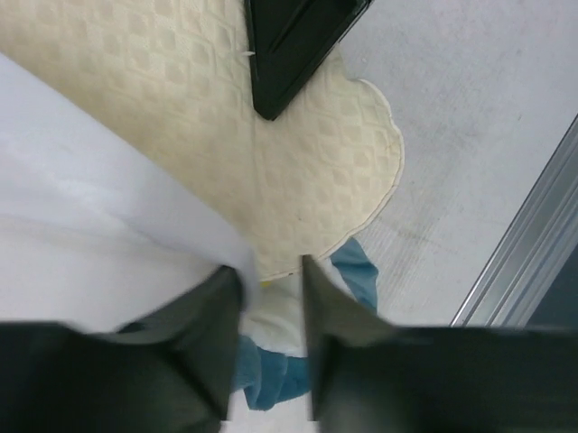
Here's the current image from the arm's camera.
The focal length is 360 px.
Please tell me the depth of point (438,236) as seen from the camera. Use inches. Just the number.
13.5
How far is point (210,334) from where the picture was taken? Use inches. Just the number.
3.2
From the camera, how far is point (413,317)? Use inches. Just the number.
14.1
